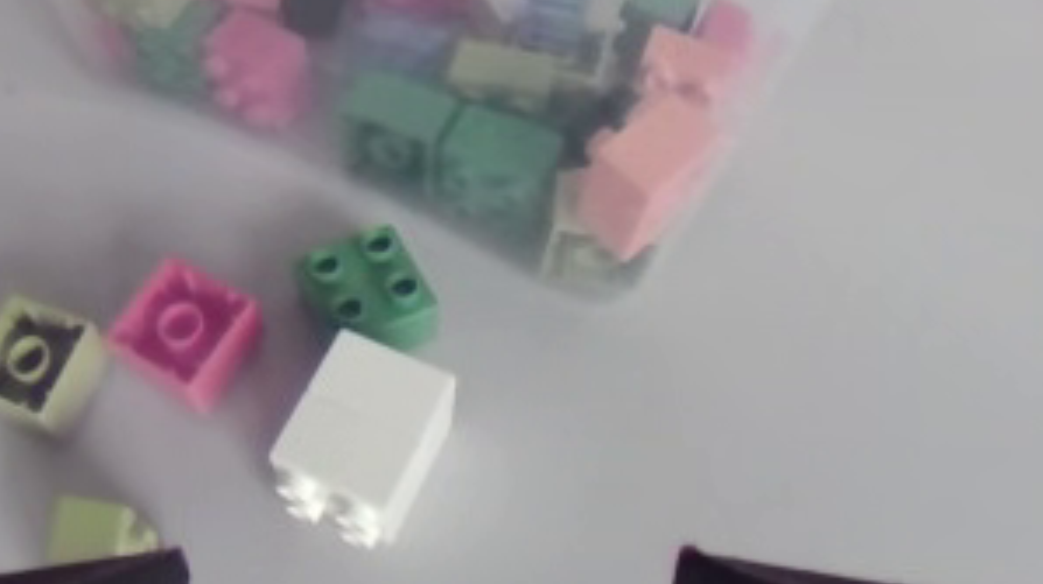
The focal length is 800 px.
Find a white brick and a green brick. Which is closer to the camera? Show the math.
White brick: pixel (369, 435), depth ≈ 18.7 cm
Green brick: pixel (372, 292), depth ≈ 21.8 cm
Comparison: 18.7 < 21.8
Answer: white brick
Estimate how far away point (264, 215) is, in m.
0.252
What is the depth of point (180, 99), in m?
0.268
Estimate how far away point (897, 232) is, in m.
0.260
